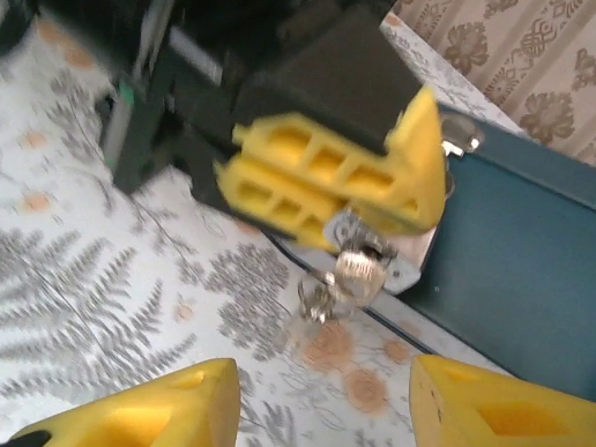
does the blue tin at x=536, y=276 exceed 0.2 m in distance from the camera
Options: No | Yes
No
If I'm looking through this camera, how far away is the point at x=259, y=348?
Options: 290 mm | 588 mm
290 mm
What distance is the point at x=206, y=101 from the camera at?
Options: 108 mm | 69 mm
108 mm
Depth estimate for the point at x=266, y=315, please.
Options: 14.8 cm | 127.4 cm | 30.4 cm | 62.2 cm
30.4 cm
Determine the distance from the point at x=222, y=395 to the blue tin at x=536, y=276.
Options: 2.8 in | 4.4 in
4.4 in
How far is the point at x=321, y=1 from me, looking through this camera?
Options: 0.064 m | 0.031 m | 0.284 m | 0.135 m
0.135 m
